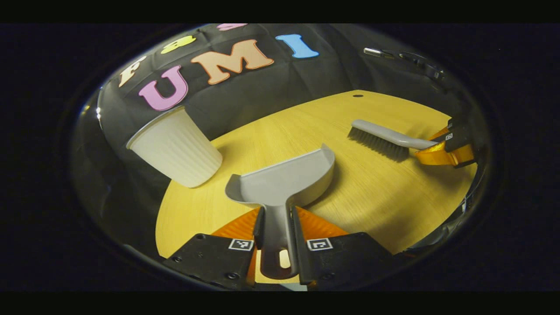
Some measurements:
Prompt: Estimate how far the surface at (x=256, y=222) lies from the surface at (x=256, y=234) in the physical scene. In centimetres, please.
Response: 1.7

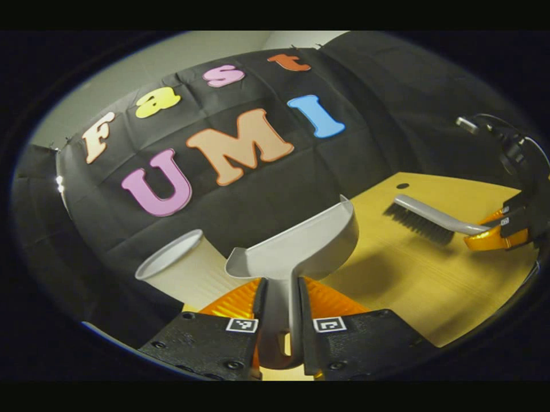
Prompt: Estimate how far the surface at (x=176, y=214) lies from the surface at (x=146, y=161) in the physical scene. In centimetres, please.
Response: 26.1

